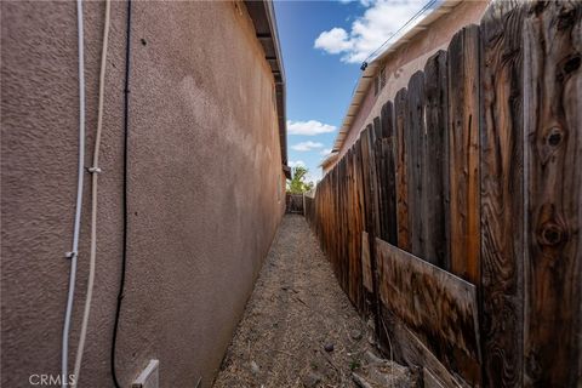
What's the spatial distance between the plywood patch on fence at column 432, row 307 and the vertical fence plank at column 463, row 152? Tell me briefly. ~75 centimetres
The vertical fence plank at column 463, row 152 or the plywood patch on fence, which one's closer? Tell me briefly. Looks like the vertical fence plank.
